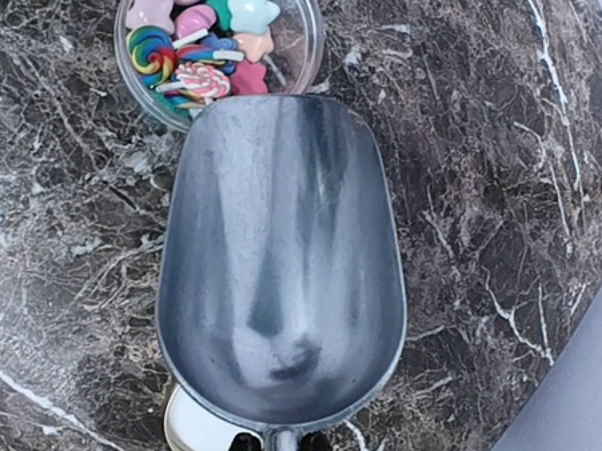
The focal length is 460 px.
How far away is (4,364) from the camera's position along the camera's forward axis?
7.69 inches

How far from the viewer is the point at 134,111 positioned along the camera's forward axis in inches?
8.18

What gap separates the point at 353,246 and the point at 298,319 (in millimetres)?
23

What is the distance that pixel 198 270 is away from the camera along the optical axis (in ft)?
0.343

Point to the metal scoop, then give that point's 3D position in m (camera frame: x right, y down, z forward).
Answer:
(279, 260), at (-0.005, 0.008, 0.108)

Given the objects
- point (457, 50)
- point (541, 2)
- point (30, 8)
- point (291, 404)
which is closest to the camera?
point (291, 404)

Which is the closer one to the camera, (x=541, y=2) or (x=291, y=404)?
(x=291, y=404)

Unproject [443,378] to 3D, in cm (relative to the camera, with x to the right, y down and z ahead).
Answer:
(11.6, 12.3, 34.5)

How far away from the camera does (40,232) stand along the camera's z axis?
19.6cm

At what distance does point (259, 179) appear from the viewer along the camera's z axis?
0.116 metres

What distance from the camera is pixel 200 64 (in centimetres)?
18.3

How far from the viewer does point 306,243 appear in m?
0.110

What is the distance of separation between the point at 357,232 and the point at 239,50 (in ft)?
0.426

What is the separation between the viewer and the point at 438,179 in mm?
303

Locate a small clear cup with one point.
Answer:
[315, 32]

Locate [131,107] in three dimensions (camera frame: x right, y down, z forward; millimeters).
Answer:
(-82, -57, 207)

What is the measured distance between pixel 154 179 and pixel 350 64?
0.430 ft

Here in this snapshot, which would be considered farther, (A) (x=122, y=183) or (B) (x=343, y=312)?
(A) (x=122, y=183)

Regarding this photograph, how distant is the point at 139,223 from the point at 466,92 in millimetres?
236
